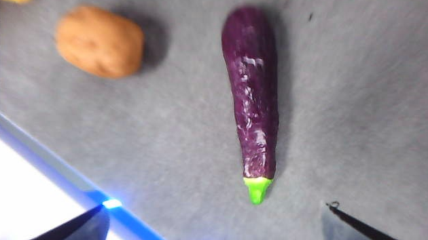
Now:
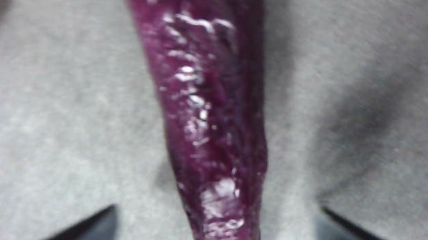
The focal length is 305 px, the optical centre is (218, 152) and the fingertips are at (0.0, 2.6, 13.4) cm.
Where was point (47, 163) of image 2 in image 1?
[170, 131]
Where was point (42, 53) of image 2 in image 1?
[176, 78]
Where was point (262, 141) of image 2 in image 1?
[276, 111]
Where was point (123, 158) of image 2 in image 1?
[208, 128]
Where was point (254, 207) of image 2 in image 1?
[271, 138]
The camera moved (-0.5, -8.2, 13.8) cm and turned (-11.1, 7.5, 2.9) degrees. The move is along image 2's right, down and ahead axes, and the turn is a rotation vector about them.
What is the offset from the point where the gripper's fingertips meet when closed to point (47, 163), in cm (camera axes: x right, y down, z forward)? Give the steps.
In image 1: (170, 131)
Lens distortion: small
Corrected for the turn = (170, 131) rotated by (11.1, -7.5, -2.9) degrees = (123, 72)
Parallax in y = 72 - 163 = -91 px
Pixels from centre = 72 - 152 = -80 px
Depth = (focal length · move down - pixels from centre · move ahead) / parallax = (305 · (-8.2) - (-80) · 13.8) / (-91) = (-2501 - (-1104)) / (-91) = -1397 / (-91) = 15.4 cm
Right of the camera = (x - centre x) · depth / focal length = (47 - 218) · 15.4 / 305 = -8.6 cm
Down from the camera = (y - centre y) · depth / focal length = (163 - 152) · 15.4 / 305 = 0.6 cm
From the fingertips = (right, down, depth) - fingertips = (-8.6, 0.6, 15.4) - (0.0, 2.6, 13.4) = (-8.6, -2.0, 2.0) cm
Between the fingers? no
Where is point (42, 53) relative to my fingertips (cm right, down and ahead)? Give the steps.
In image 1: (176, 78)
Lens distortion: small
Corrected for the turn = (176, 78) rotated by (11.1, -7.5, -2.9) degrees = (124, 12)
Parallax in x = 124 - 42 = 82 px
Pixels from centre = 124 - 218 = -94 px
Depth = (focal length · move right - pixels from centre · move ahead) / parallax = (305 · (-0.5) - (-94) · 13.8) / 82 = (-152.5 - (-1297.2)) / 82 = 1144.7 / 82 = 14.0 cm
Right of the camera = (x - centre x) · depth / focal length = (42 - 218) · 14.0 / 305 = -8.1 cm
Down from the camera = (y - centre y) · depth / focal length = (53 - 152) · 14.0 / 305 = -4.5 cm
From the fingertips = (right, down, depth) - fingertips = (-8.1, -4.5, 14.0) - (0.0, 2.6, 13.4) = (-8.1, -7.1, 0.6) cm
Between the fingers? no
